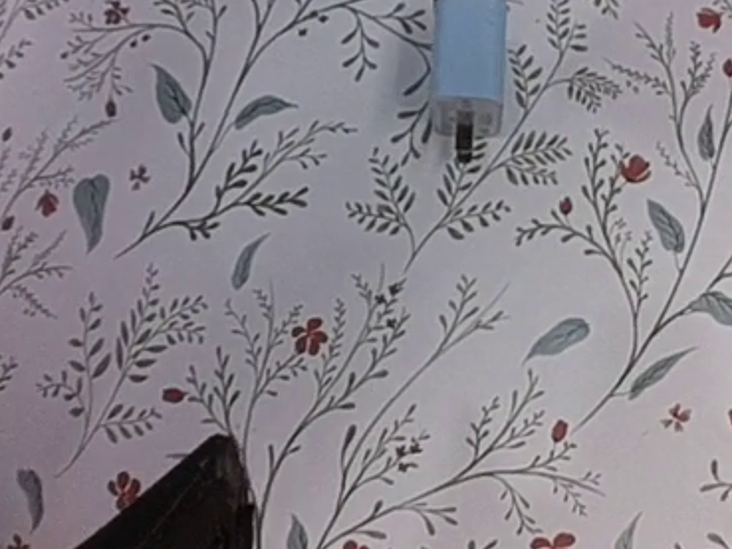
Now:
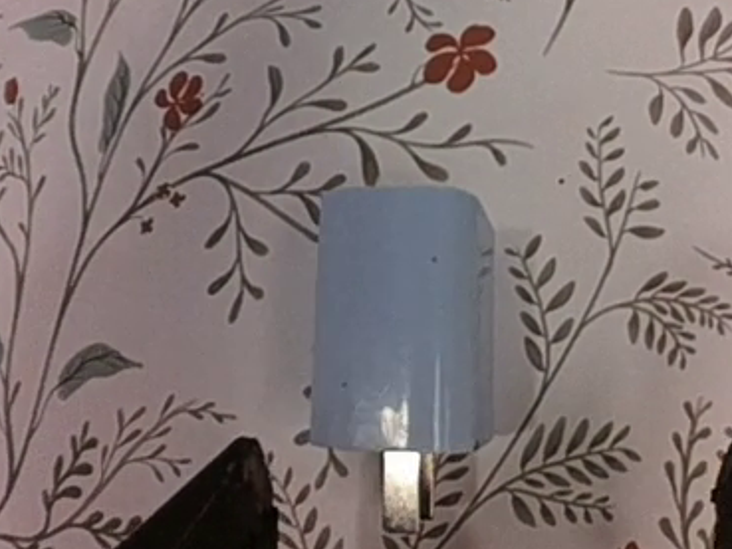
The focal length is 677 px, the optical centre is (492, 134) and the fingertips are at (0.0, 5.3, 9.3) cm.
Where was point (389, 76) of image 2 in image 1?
out of view
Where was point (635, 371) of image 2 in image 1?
[570, 112]
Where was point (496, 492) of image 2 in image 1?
[498, 166]
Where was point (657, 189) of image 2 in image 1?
[585, 29]
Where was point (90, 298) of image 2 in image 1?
[262, 71]
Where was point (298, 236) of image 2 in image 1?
[397, 39]
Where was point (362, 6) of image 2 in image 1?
out of view
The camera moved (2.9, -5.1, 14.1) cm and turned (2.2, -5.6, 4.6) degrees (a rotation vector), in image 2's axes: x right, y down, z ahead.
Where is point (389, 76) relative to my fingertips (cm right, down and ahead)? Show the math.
Same point in image 1: out of view, so can't triangulate
Depth ≈ 16.2 cm
Right of the camera = (x − centre x) × depth ÷ focal length = (389 − 492) × 16.2 ÷ 677 = -2.5 cm
Down from the camera = (y − centre y) × depth ÷ focal length = (76 − 134) × 16.2 ÷ 677 = -1.4 cm
From the fingertips = (right, down, depth) − fingertips = (-2.5, -1.4, 16.2) − (0.0, 5.3, 9.3) = (-2.5, -6.7, 6.9) cm
Would the fingertips close on that exact spot? no
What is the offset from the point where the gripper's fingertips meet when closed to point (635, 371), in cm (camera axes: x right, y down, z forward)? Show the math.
Same point in image 1: (570, 112)
Lens distortion: significant, but it mostly cancels in the depth
Without the rotation = (570, 112) rotated by (-2.2, 5.6, -4.6) degrees = (637, 129)
Disparity in y = 129 − 371 = -242 px
Pixels from centre = 129 − 134 = -5 px
Depth = (focal length × move down − pixels from centre × move ahead) ÷ disparity = (677 × (-5.1) − (-5) × 14.1) ÷ (-242) = (-3452.7 − (-70.5)) ÷ (-242) = -3382.2 ÷ (-242) = 14.0 cm
Right of the camera ≈ 3.1 cm
Down from the camera ≈ 5.2 cm
From the fingertips = (right, down, depth) − fingertips = (3.1, 5.2, 14.0) − (0.0, 5.3, 9.3) = (3.1, -0.1, 4.7) cm
Would the fingertips close on that exact spot? no
